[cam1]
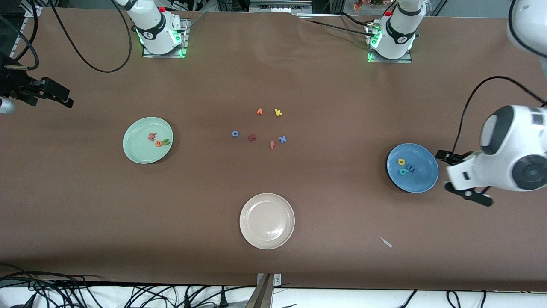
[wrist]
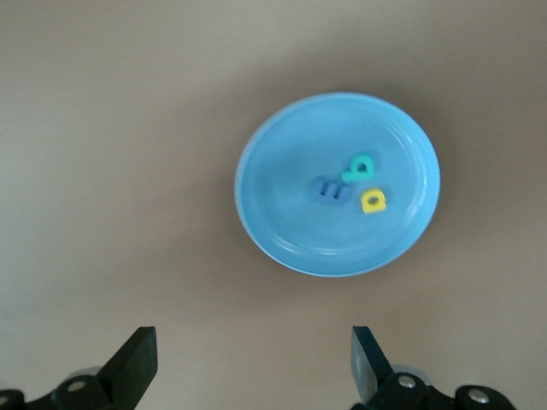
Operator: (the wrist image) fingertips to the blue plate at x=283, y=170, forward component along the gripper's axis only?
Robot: 0.18 metres.
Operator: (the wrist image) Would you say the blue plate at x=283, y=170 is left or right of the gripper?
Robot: Right.
